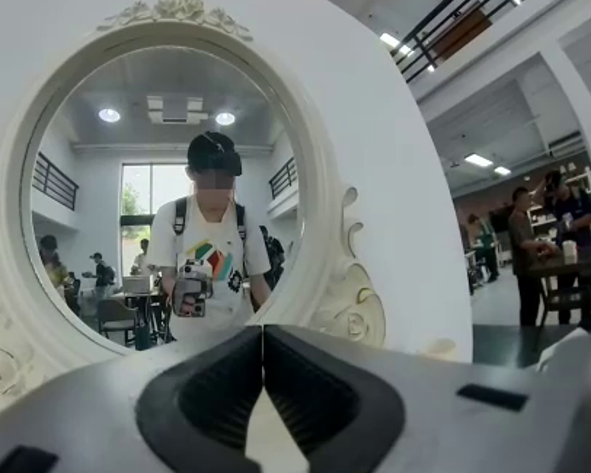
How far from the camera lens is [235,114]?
0.351 meters

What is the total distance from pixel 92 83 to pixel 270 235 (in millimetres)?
413

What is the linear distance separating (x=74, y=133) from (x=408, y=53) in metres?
3.562

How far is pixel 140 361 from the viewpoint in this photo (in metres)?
0.057

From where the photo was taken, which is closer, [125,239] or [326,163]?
[125,239]

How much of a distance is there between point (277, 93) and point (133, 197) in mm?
322

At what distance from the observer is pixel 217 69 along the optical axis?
13.57 inches

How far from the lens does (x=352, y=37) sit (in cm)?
62.6

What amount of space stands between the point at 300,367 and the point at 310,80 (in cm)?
52.7

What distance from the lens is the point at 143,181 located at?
10.38 inches

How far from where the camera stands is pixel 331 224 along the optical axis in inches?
13.80

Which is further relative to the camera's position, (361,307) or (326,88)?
(326,88)

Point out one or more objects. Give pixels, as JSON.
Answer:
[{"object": "oval mirror", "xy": [176, 192]}]

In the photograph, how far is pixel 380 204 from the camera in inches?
17.69

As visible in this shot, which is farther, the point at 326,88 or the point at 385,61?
the point at 385,61

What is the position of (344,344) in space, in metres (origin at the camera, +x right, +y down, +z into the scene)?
(0.020, 0.042, 0.083)

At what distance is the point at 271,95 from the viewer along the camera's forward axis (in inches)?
14.89

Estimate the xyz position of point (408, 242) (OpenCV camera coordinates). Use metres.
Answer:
(0.256, 0.016, 0.484)
